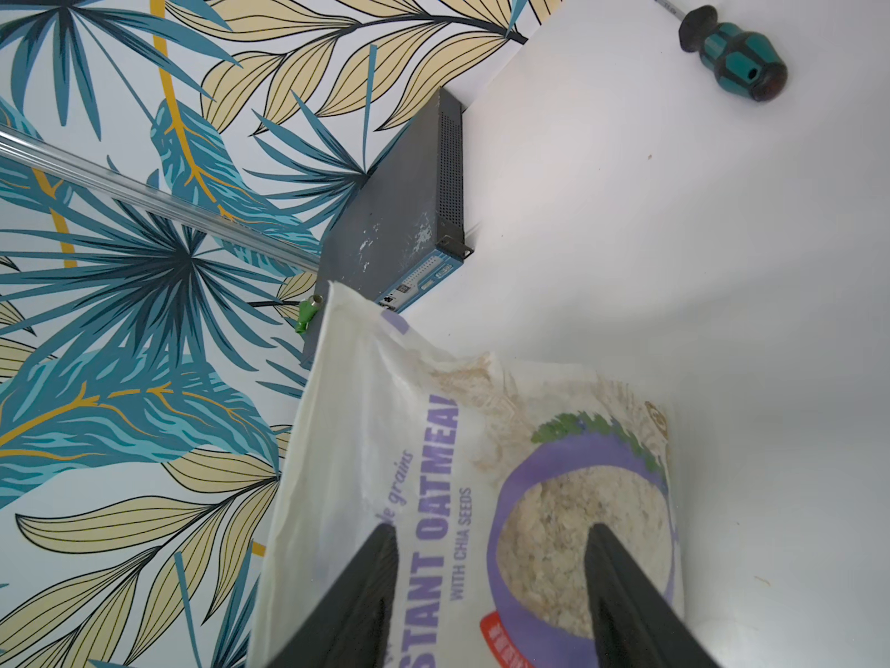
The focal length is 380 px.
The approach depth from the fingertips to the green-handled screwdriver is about eight inches.
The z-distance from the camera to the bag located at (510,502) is six inches.
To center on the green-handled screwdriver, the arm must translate right.
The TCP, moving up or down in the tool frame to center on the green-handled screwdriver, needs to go five inches up.
